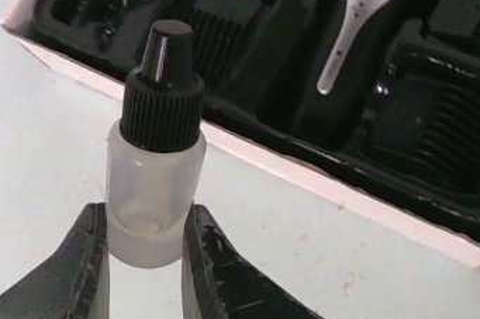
The small white bottle at pixel [156, 139] would fall on which page of a book spread, right or left, if the image is printed as-is? Answer in JSON. -> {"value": "left"}
If you cut the picture in two and binned the half without the black cap at pixel [165, 85], which half, right or left, did you bin? Answer in JSON. -> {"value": "right"}
